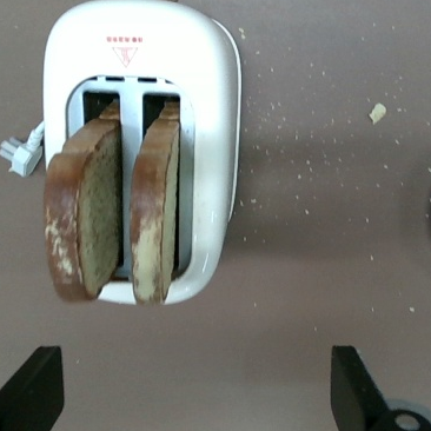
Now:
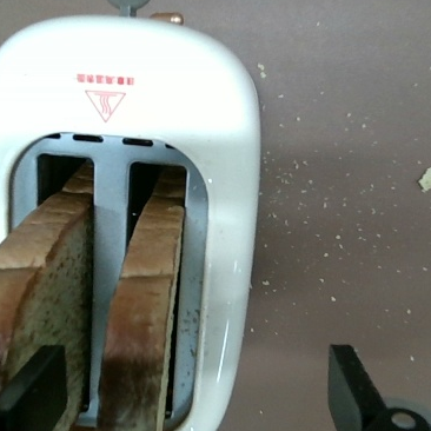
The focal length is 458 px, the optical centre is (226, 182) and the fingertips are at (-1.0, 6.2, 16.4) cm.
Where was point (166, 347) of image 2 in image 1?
[166, 188]
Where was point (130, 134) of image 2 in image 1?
[142, 75]
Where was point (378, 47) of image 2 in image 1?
[332, 10]
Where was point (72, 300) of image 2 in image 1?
[110, 185]
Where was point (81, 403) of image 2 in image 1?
[118, 261]
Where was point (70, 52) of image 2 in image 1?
[100, 23]
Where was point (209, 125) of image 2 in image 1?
[192, 66]
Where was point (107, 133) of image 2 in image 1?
[127, 75]
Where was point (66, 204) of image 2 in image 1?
[103, 123]
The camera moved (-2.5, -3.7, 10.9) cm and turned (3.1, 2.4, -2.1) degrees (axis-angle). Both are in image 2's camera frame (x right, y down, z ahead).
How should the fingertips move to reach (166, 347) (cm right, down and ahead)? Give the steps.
Same point in image 1: (166, 188)
Lens distortion: small
Without the rotation = (166, 188) rotated by (-3.1, -2.4, 2.1) degrees = (146, 210)
Disparity in y = 210 - 347 = -137 px
Pixels from centre = 210 - 182 = 28 px
Depth = (focal length * move down - pixels from centre * move ahead) / disparity = (458 * (-3.7) - 28 * 10.9) / (-137) = (-1694.6 - 305.2) / (-137) = -1999.8 / (-137) = 14.6 cm
Right of the camera = (x - centre x) * depth / focal length = (166 - 226) * 14.6 / 458 = -1.9 cm
Down from the camera = (y - centre y) * depth / focal length = (347 - 182) * 14.6 / 458 = 5.3 cm
From the fingertips = (right, down, depth) - fingertips = (-1.9, 5.3, 14.6) - (-1.0, 6.2, 16.4) = (-0.9, -0.9, -1.8) cm
Is that point where the fingertips would close? maybe
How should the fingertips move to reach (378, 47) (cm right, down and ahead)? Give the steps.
Same point in image 1: (332, 10)
Lens distortion: small
Without the rotation = (332, 10) rotated by (-3.1, -2.4, 2.1) degrees = (316, 43)
Disparity in x = 316 - 378 = -62 px
Pixels from centre = 316 - 226 = 90 px
Depth = (focal length * move right - pixels from centre * move ahead) / disparity = (458 * (-2.5) - 90 * 10.9) / (-62) = (-1145 - 981) / (-62) = -2126 / (-62) = 34.3 cm
Right of the camera = (x - centre x) * depth / focal length = (378 - 226) * 34.3 / 458 = 11.4 cm
Down from the camera = (y - centre y) * depth / focal length = (47 - 182) * 34.3 / 458 = -10.1 cm
From the fingertips = (right, down, depth) - fingertips = (11.4, -10.1, 34.3) - (-1.0, 6.2, 16.4) = (12.4, -16.3, 17.9) cm
Is that point where the fingertips would close? no
